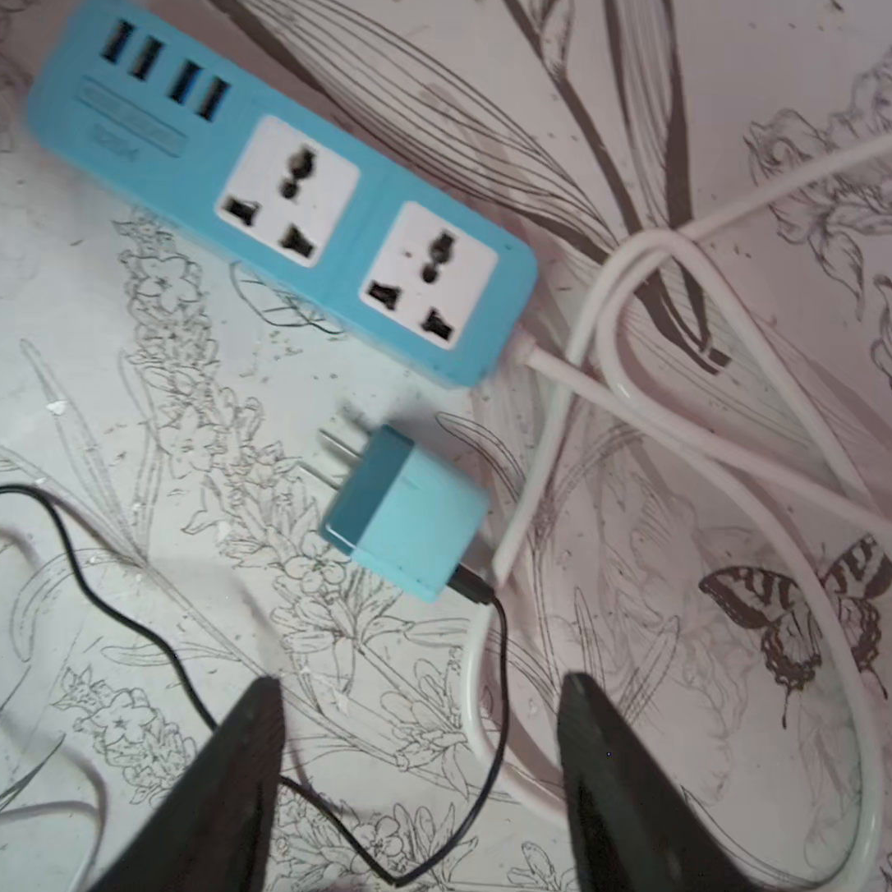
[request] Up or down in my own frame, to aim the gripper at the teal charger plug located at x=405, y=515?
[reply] down
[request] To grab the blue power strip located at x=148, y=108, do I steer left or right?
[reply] left
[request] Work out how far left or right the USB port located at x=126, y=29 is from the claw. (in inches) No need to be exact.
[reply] left: 4
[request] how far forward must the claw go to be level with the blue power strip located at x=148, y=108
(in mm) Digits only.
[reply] 120
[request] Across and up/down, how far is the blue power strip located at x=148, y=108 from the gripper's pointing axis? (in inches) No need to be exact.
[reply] left: 3, up: 3
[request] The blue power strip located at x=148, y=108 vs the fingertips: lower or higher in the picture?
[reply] Higher.
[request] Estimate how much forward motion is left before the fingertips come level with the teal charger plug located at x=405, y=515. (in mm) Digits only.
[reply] 81
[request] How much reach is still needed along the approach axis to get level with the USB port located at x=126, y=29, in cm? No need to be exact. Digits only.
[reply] 13
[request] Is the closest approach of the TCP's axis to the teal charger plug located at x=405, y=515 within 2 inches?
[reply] Yes.
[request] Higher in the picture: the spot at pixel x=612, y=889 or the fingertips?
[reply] The fingertips.
